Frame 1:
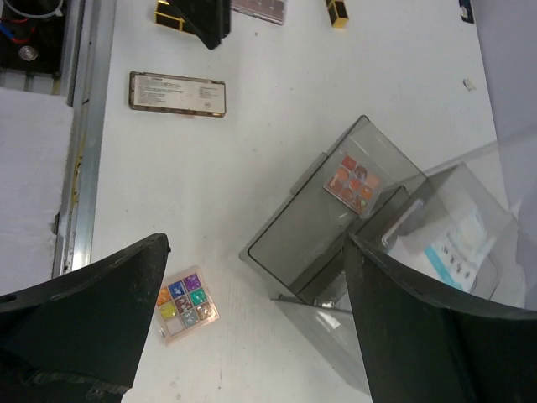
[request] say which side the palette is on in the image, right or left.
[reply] left
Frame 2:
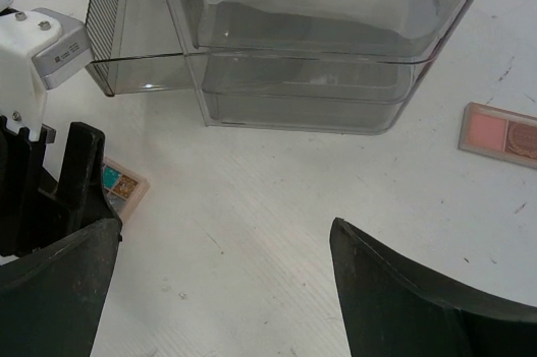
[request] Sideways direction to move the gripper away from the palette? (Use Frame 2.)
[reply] left
